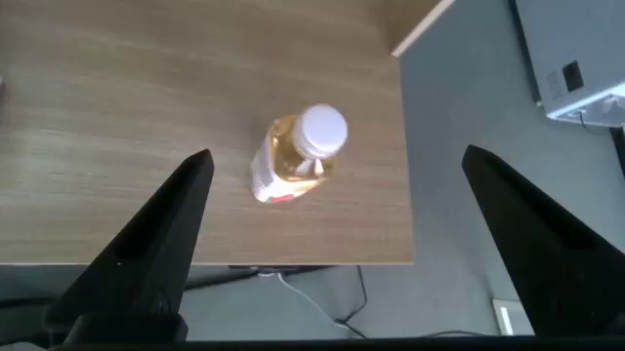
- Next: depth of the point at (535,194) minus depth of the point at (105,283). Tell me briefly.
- 2.3 centimetres behind.
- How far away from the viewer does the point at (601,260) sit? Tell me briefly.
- Roughly 7.3 centimetres.
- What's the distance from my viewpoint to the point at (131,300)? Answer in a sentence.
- It's roughly 6.6 centimetres from the lens.
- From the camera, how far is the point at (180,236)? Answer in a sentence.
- The point at (180,236) sits about 9.2 centimetres away.
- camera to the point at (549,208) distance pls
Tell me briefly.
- 8.8 centimetres, roughly.
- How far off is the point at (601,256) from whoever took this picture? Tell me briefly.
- Looks like 7.4 centimetres.
